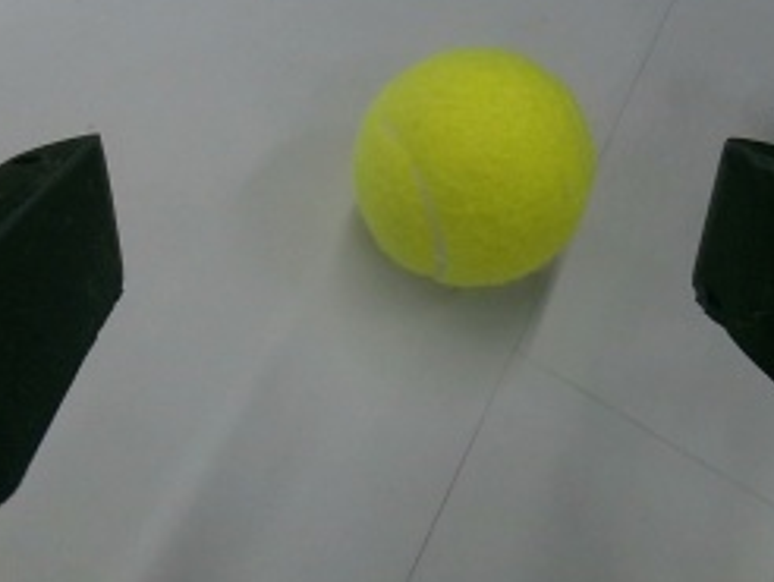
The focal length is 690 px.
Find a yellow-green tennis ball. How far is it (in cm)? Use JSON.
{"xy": [473, 143], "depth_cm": 16.5}
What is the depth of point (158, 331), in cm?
19.1
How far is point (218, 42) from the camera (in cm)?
24.2
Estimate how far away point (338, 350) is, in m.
0.198
